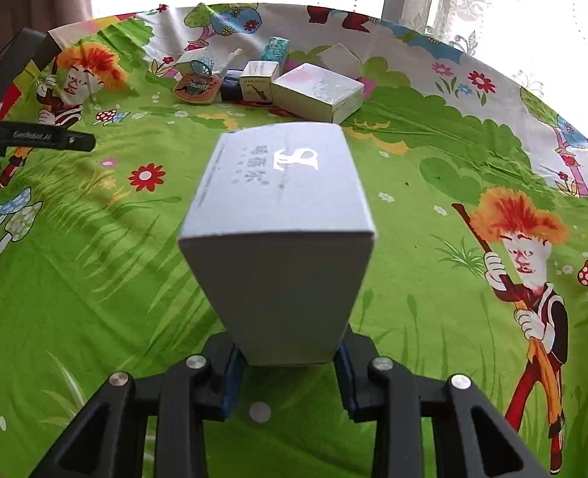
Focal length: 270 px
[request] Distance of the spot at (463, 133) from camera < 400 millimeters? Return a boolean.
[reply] True
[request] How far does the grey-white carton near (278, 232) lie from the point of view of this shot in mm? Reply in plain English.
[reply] The depth at the grey-white carton near (278, 232) is 49 millimeters.
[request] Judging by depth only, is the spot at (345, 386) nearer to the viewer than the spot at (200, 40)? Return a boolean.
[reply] True
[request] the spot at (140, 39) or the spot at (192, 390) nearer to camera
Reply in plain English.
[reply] Between the spot at (140, 39) and the spot at (192, 390), the one that comes first in depth is the spot at (192, 390).
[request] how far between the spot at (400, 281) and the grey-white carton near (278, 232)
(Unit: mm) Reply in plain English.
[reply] Between the spot at (400, 281) and the grey-white carton near (278, 232), the distance is 124 millimeters.
